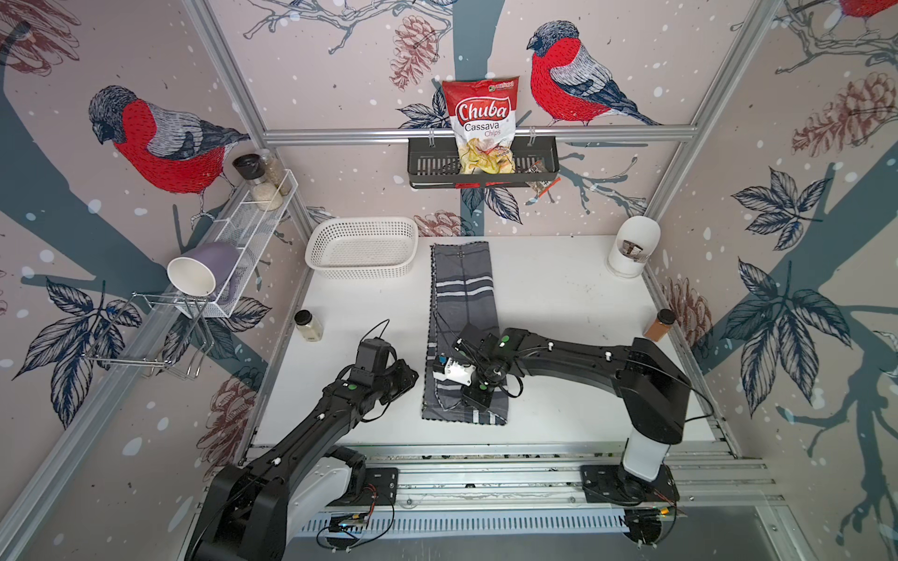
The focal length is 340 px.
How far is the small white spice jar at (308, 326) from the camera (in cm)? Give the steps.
Edge pixels: (295, 313), (320, 338)
Actual span ≈ 10.2 cm
Span in pixels = √((320 − 295)² + (338 − 313)²) = 35 px
Distance = focal length × actual span ÷ span in pixels = 340 × 10.2 ÷ 35 = 99.1 cm
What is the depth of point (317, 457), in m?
0.518
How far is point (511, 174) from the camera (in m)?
0.908
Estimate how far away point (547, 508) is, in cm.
73.1
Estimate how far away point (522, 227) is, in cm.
125.5
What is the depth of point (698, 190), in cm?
98.6
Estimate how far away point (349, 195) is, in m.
1.134
